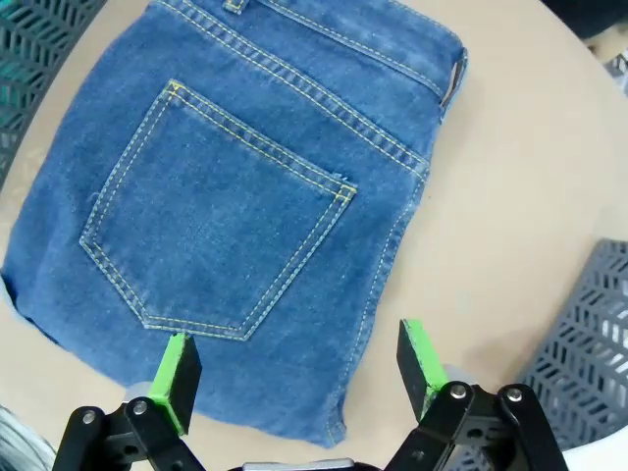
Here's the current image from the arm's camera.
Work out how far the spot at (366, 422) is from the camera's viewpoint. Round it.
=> 25 cm
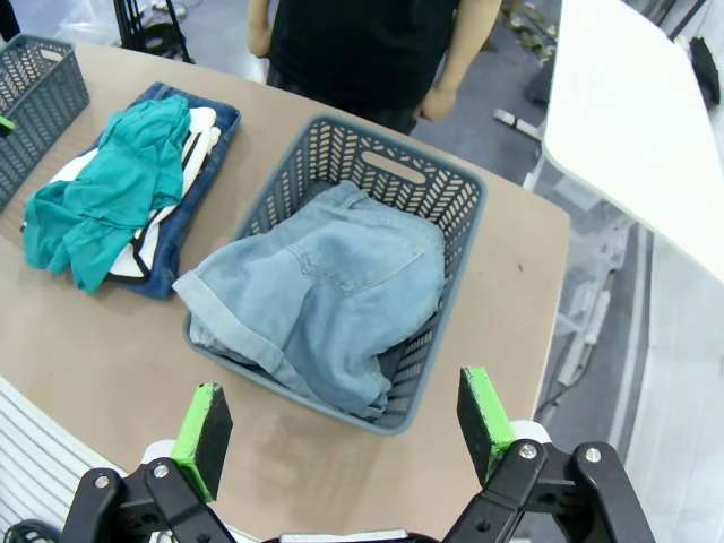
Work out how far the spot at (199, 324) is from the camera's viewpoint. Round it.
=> 34 cm
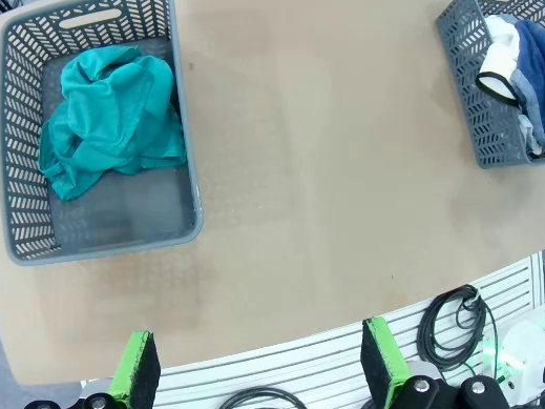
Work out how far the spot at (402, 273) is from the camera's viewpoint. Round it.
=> 54 cm
